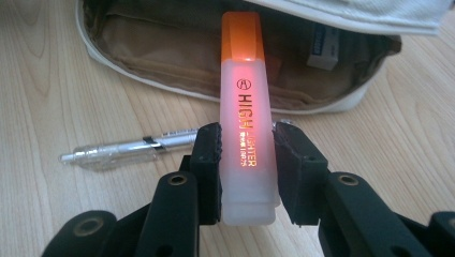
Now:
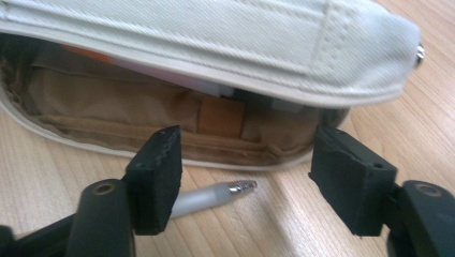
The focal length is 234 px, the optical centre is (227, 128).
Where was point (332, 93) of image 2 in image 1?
[370, 20]
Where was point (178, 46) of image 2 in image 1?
out of view
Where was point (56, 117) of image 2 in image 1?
[123, 57]
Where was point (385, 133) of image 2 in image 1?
[420, 91]
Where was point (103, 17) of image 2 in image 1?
out of view
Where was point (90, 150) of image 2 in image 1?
[149, 86]
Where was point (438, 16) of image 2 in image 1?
out of view
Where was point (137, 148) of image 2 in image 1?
[189, 85]
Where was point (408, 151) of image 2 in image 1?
[442, 109]
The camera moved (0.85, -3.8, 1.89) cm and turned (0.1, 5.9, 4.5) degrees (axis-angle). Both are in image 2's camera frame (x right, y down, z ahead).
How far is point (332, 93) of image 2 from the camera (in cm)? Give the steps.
In image 1: (370, 20)
Lens distortion: small
With the camera's turn undone = (370, 20) rotated by (-0.1, -5.9, -4.5) degrees = (330, 17)
Shift in y = 17 - 93 = -76 px
Pixels from centre = 17 - 128 = -111 px
Depth = (focal length * move down - pixels from centre * move ahead) / shift = (234 * (-3.8) - (-111) * 1.89) / (-76) = (-889.2 - (-209.79)) / (-76) = -679.41 / (-76) = 8.9 cm
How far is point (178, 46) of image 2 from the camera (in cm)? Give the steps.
In image 1: out of view, so can't triangulate
Estimated depth ~ 8.5 cm
